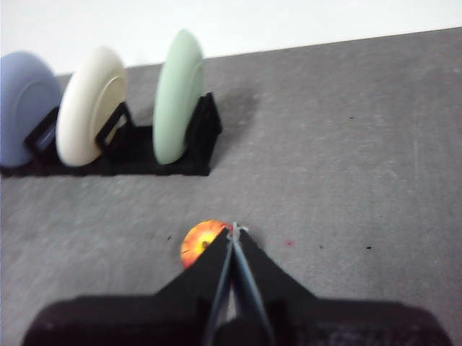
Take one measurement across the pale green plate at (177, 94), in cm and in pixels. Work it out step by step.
Actual size ≈ 17.9 cm
Edges: (166, 163), (190, 32)
Apparent size = √((190 - 166)² + (163 - 32)²) = 133 px
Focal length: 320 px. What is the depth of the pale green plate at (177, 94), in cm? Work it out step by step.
Depth = focal length · actual size / apparent size = 320 · 17.9 / 133 = 43.1 cm
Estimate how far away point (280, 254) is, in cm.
38.8
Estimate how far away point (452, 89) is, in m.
0.53
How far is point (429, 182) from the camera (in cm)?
41.7
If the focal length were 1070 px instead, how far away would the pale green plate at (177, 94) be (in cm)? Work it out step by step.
Depth = focal length · actual size / apparent size = 1070 · 17.9 / 133 = 144.0 cm
